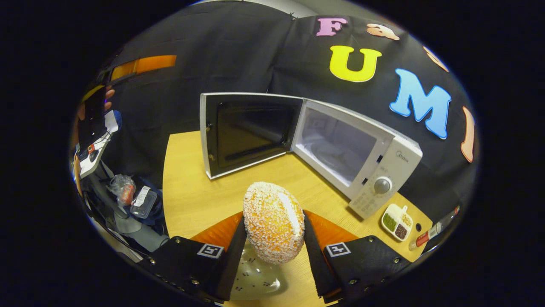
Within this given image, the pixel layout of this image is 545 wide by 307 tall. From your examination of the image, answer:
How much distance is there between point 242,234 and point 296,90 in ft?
3.236

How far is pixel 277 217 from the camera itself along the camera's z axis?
11.4cm

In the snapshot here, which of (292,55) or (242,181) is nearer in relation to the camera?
(242,181)

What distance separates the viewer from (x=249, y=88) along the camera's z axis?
3.220ft

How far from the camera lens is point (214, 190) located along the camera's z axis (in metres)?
0.314

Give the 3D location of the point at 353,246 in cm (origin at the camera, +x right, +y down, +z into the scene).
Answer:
(5.2, 6.6, 5.9)

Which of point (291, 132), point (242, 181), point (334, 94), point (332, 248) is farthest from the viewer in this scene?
point (334, 94)

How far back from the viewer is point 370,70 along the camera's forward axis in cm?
44.3

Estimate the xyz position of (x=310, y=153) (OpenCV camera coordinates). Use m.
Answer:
(0.134, -0.013, 0.487)

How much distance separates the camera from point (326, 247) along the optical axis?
0.217ft

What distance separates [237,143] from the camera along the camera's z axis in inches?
13.35

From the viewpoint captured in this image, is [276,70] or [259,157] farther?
[276,70]

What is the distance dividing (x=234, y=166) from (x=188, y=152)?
21.5 cm

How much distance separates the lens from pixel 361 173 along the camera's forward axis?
0.288 metres

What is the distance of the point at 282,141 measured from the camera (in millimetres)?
479

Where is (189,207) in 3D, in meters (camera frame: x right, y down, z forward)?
(-0.193, 0.132, 0.253)

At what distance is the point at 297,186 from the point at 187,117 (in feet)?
3.109

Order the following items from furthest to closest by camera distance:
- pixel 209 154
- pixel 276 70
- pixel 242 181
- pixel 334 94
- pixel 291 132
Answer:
pixel 276 70 > pixel 334 94 > pixel 291 132 > pixel 242 181 > pixel 209 154

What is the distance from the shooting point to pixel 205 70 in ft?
2.296

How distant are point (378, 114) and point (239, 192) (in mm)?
713

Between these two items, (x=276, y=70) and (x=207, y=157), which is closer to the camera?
(x=207, y=157)

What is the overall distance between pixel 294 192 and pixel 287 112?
0.271 metres

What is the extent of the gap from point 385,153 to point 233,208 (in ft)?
1.172
